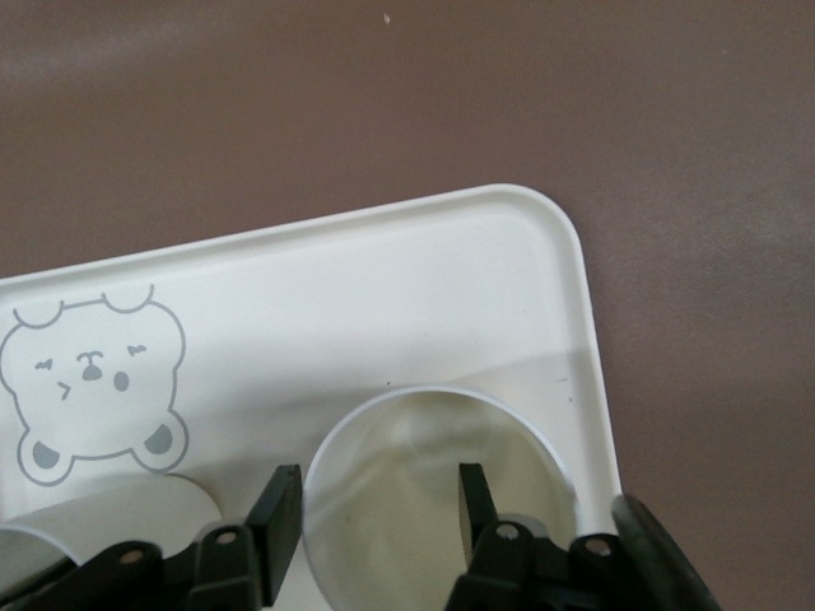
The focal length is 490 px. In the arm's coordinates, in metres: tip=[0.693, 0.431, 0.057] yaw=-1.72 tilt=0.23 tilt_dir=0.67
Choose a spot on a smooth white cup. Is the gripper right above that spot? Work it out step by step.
Smooth white cup: pixel (380, 495)
Spot straight below the gripper: (399, 455)
Offset right in the picture ≈ -0.004 m
Offset up in the picture ≈ -0.011 m
Picture right, in the arm's axes = (cos(yaw), sin(yaw)) = (cos(-1.72), sin(-1.72)) = (-0.149, -0.989)
Picture up, in the arm's axes = (-sin(yaw), cos(yaw)) = (0.989, -0.149)
Move = offset right × picture right + offset up × picture up = -0.004 × (-0.149, -0.989) + (-0.011) × (0.989, -0.149) = (-0.010, 0.006) m
New position = tip + move = (0.693, 0.431) + (-0.010, 0.006) = (0.683, 0.437) m
Length of the move = √((-0.010)² + 0.006²) = 0.012 m
Lined up (within 0.02 m)? 0.012 < 0.02, so yes
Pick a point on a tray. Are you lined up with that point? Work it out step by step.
Tray: pixel (222, 350)
Spot straight below the gripper: (399, 455)
Offset right in the picture ≈ -0.087 m
Offset up in the picture ≈ 0.043 m
Picture right, in the arm's axes = (cos(yaw), sin(yaw)) = (cos(-1.72), sin(-1.72)) = (-0.149, -0.989)
Picture up, in the arm's axes = (-sin(yaw), cos(yaw)) = (0.989, -0.149)
Move = offset right × picture right + offset up × picture up = -0.087 × (-0.149, -0.989) + 0.043 × (0.989, -0.149) = (0.055, 0.080) m
New position = tip + move = (0.693, 0.431) + (0.055, 0.080) = (0.748, 0.511) m
Length of the move = √(0.055² + 0.080²) = 0.097 m
Lined up (within 0.02 m)? 0.097 ≥ 0.02, so no
